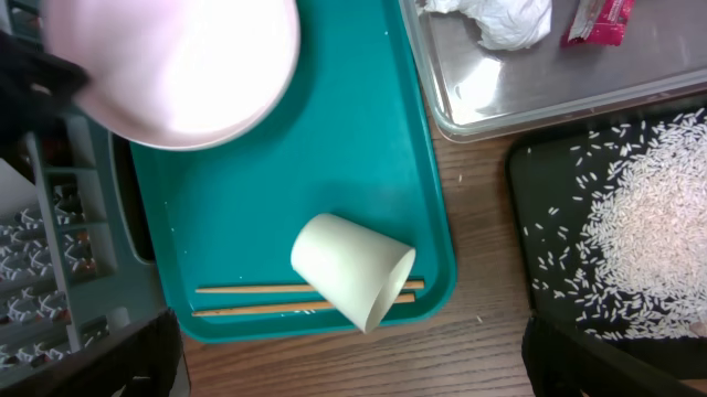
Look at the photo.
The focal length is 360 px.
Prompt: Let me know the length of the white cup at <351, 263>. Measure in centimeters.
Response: Somewhere around 9.8 cm.

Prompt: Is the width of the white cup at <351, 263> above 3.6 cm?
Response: Yep.

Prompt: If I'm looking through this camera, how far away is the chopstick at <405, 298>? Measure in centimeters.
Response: Roughly 32.2 cm.

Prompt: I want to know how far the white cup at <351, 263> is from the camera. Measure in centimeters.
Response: I'd say 26.6 cm.

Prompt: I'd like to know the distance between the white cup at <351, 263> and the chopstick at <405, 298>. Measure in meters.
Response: About 0.086 m apart.

